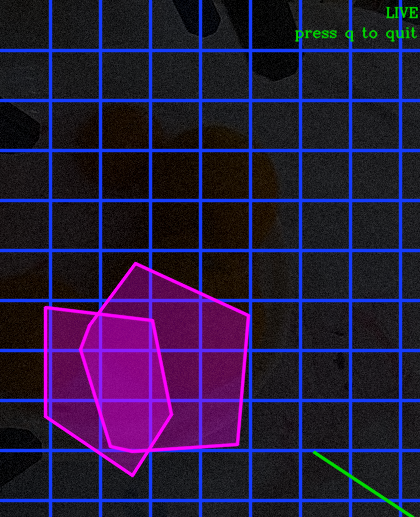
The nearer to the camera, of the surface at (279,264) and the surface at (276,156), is the surface at (279,264).
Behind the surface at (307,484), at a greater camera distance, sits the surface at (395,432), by 36 mm.
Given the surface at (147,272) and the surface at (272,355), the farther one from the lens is the surface at (272,355).
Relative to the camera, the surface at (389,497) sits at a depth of 177 mm.
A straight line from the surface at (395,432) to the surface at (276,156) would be 178 mm long.
